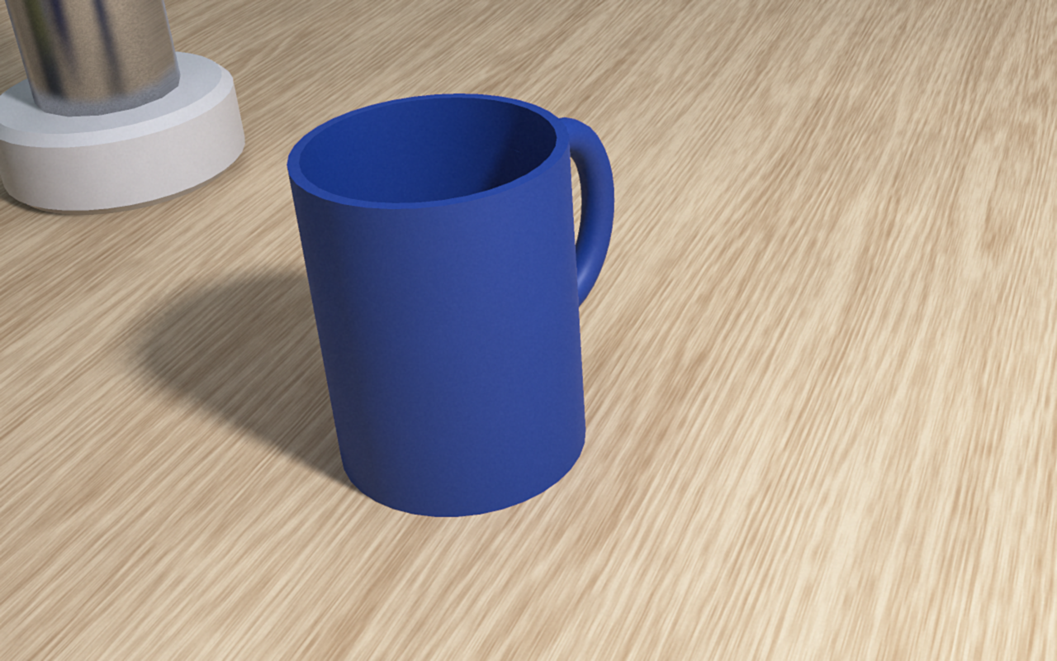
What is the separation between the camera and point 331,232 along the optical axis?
295 millimetres

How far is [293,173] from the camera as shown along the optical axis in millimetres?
305

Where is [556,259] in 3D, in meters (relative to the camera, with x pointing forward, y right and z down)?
(0.310, 0.007, -0.017)

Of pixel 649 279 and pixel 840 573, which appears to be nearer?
pixel 840 573

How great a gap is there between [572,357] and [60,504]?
14.7cm

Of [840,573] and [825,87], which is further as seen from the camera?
[825,87]

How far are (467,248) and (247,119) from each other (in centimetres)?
32.4

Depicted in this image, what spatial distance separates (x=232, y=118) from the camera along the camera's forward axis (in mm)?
529

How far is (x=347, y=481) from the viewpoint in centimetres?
34.7

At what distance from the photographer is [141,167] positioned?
497mm

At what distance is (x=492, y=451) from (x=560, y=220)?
6.2 cm

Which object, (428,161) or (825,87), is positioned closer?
(428,161)

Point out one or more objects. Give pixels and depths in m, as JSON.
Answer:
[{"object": "mug", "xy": [452, 293], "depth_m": 0.296}]

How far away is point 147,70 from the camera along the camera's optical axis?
0.51 metres

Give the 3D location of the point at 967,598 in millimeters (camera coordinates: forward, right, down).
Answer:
(293, 102, 62)

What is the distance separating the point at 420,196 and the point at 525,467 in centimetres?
8.3

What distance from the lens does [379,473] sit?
1.087ft

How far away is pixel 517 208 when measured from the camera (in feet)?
0.96
